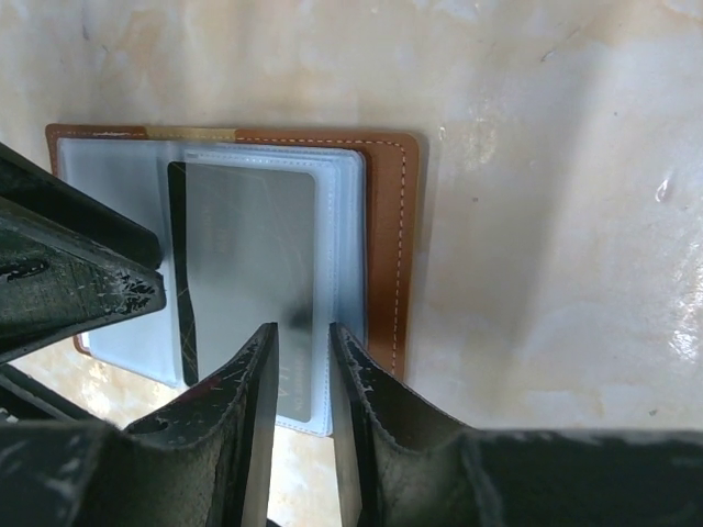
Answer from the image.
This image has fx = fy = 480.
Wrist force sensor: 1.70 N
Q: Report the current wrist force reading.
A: 1.70 N
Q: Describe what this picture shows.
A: Dark gripper jaws are over a brown-edged holder with clear plastic sleeves, lying on a shiny, cream-coloured marbled surface.
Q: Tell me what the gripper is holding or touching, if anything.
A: The gripper's jaws are open, and it doesn't appear to be holding anything.
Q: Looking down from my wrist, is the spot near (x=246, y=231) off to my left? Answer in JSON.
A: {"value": true}
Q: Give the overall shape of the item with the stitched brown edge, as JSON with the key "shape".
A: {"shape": "rectangle with rounded corners"}
